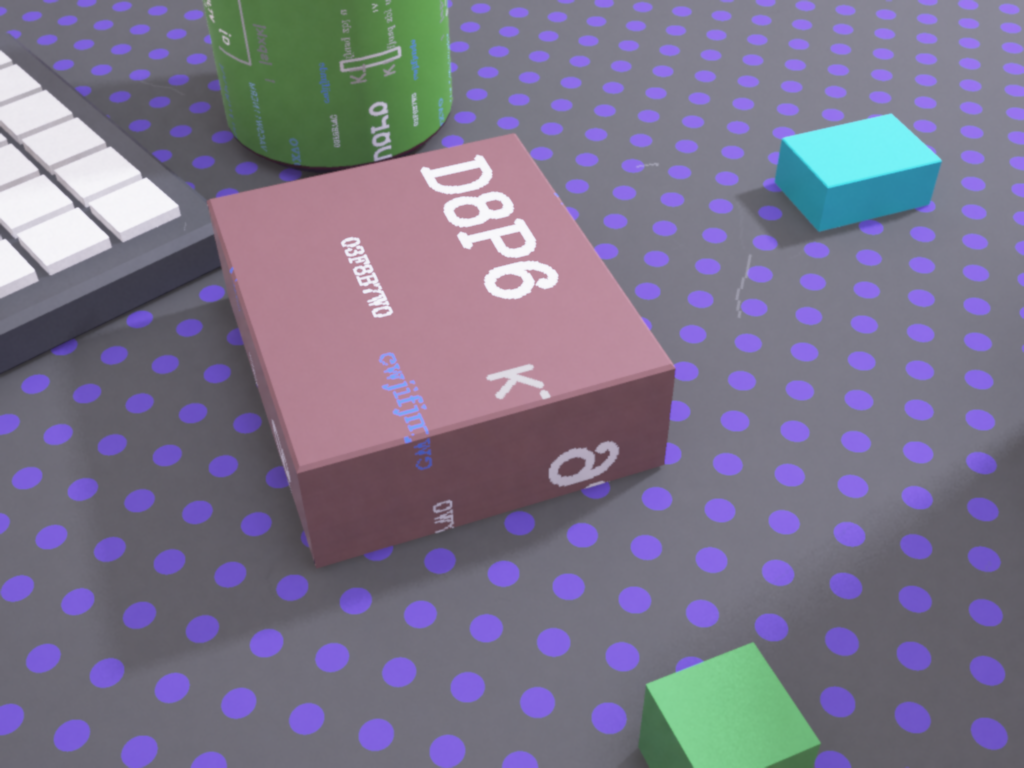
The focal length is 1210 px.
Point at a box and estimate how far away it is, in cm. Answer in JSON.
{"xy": [436, 344], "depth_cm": 24.4}
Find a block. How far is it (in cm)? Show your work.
Pixel: (856, 172)
Edge pixels: (781, 189), (933, 153)
Span in the image = sqrt((933 - 781)^2 + (189 - 153)^2) = 156 px
Physical span: about 4.0 cm
Depth = focal length * physical span / span in the image = 1210 * 4.0 / 156 = 31.0 cm
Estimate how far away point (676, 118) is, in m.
0.358
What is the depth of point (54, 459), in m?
0.264
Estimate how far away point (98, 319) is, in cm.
29.1
